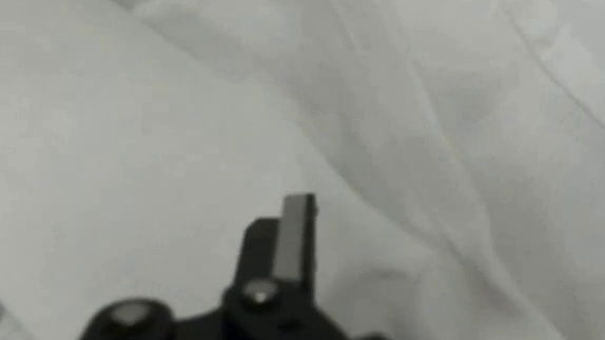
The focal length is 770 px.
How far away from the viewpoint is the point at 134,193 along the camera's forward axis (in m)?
0.19

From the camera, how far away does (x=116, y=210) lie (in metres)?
0.19

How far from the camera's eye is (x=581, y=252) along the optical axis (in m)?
0.22

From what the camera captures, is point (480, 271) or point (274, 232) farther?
point (480, 271)

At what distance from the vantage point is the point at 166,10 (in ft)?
0.63

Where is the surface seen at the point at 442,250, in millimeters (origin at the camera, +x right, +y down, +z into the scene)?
(35, 20, 195)

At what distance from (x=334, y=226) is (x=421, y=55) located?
5.2 centimetres

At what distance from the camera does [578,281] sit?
214 millimetres

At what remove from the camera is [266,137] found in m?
0.19

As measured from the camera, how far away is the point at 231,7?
194mm

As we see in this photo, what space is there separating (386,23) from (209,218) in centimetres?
6.5

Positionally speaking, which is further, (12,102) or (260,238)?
(12,102)

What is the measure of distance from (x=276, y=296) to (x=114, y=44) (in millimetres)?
89

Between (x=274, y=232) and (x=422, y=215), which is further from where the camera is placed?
(x=422, y=215)

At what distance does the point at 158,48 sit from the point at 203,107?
0.02 m

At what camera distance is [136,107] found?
0.18m

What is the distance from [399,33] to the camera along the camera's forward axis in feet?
0.64

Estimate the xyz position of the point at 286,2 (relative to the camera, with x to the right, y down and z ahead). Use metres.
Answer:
(-0.004, -0.042, 0.193)

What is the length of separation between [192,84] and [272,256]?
6.3cm

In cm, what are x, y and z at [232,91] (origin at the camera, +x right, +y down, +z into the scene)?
(-1.7, -1.9, 18.8)
